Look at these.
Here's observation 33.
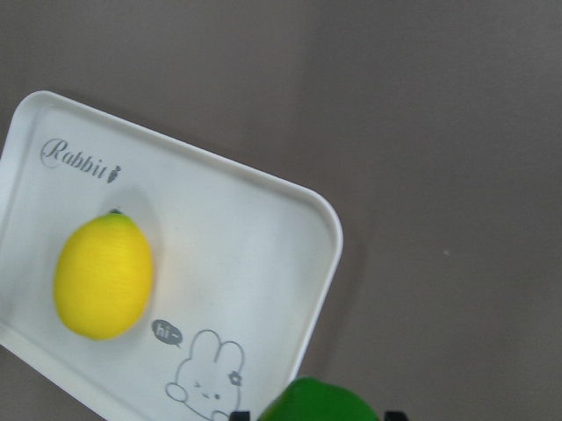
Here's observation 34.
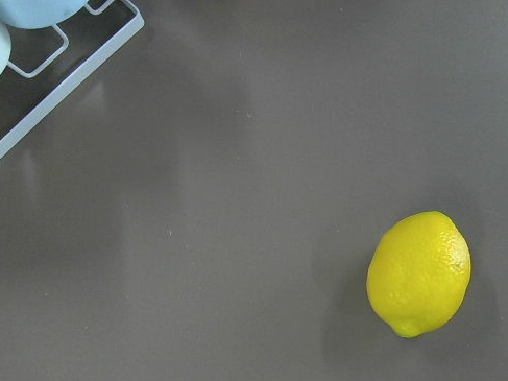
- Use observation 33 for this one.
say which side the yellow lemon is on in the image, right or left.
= left
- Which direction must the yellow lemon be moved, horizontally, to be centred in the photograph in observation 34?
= left
